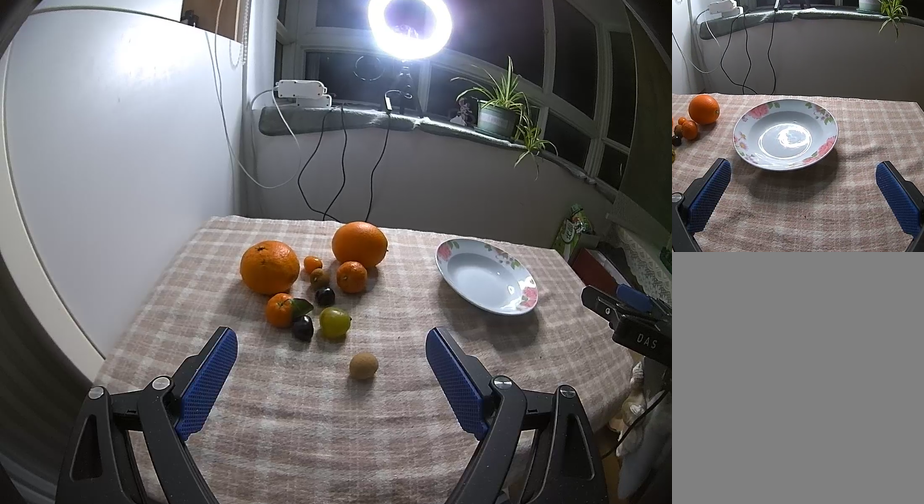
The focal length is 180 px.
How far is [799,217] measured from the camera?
20.6 cm

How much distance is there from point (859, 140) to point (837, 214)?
0.15 metres

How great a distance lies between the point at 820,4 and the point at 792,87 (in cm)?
89.2

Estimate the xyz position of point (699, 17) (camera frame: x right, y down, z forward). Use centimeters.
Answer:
(-45.0, -47.7, 58.9)

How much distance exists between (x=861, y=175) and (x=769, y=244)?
16.8 cm

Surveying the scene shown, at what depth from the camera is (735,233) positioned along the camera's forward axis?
18.5 cm

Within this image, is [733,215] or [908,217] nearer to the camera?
[908,217]

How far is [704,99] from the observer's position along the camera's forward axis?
335mm

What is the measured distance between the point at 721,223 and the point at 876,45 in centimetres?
71.0

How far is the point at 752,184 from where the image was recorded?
0.810 feet

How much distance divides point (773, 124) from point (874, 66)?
1.704 feet

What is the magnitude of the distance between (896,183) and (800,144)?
0.754ft

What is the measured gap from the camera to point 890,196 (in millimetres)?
85

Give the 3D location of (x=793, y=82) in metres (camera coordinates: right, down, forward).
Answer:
(-0.021, -0.179, 0.719)

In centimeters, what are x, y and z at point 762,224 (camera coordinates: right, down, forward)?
(-4.5, 12.8, 19.8)

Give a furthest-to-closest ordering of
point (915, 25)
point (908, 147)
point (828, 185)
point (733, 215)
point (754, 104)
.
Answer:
point (915, 25), point (754, 104), point (908, 147), point (828, 185), point (733, 215)

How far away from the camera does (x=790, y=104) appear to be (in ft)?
1.18

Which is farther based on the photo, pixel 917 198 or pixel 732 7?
pixel 732 7

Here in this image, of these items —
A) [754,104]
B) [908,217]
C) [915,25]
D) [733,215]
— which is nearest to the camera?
[908,217]

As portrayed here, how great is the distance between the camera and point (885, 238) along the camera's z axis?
0.17 metres

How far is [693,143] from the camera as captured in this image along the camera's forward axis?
316 millimetres

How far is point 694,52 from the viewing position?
2.148ft
